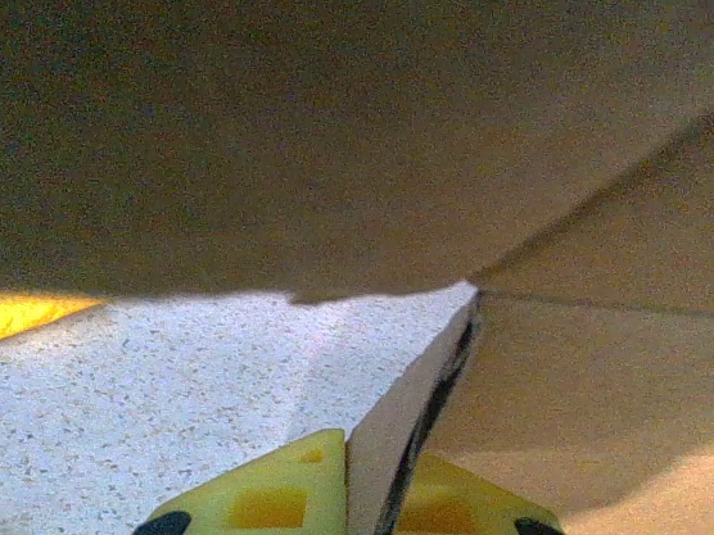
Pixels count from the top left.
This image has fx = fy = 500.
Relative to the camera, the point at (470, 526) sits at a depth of 6.4 cm.
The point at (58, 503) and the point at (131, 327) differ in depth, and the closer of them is the point at (58, 503).
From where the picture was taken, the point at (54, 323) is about 27.3 cm away.
